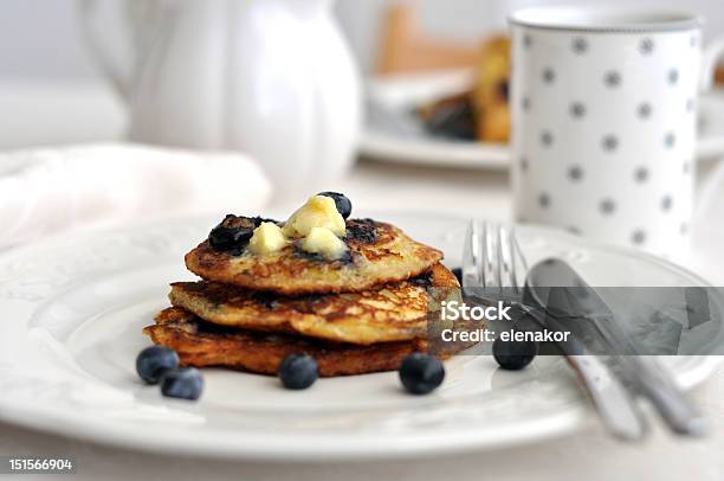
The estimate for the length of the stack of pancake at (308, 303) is 9.8cm.
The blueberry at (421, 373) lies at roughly 45.7cm from the camera.
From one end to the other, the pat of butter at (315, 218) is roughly 1.8cm.
